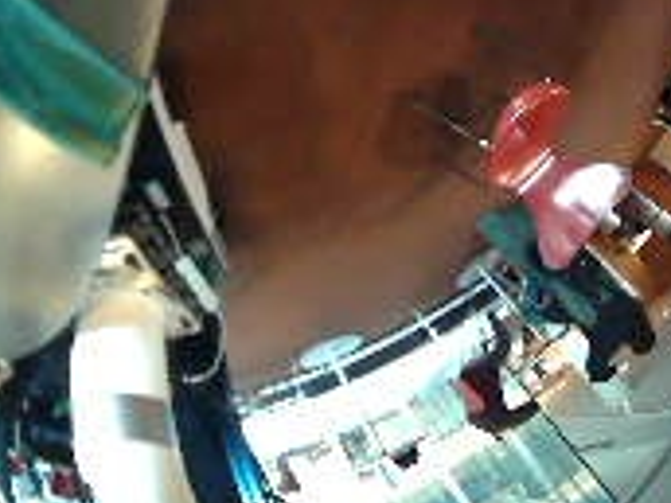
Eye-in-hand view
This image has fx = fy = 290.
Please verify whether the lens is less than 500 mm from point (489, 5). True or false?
False
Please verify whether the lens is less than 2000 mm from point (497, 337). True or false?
False
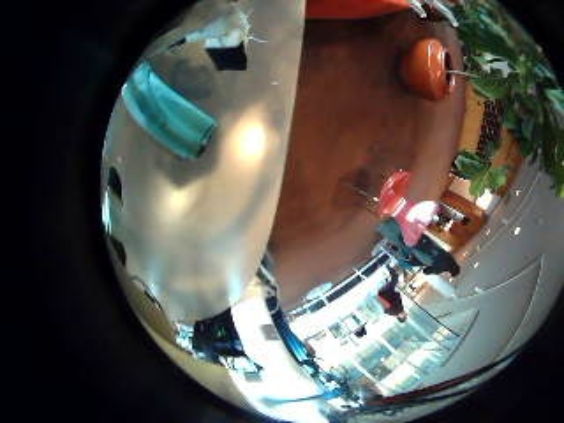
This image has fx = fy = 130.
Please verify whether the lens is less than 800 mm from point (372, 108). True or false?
False
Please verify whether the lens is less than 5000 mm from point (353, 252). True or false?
True
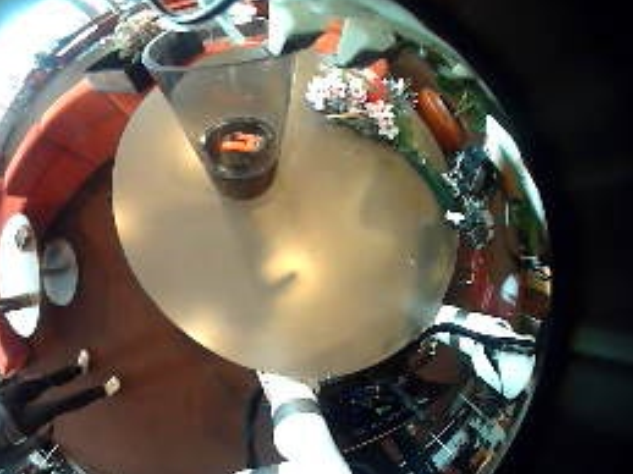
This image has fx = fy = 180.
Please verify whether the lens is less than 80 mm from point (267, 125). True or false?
False
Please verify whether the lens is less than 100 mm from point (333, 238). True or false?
False
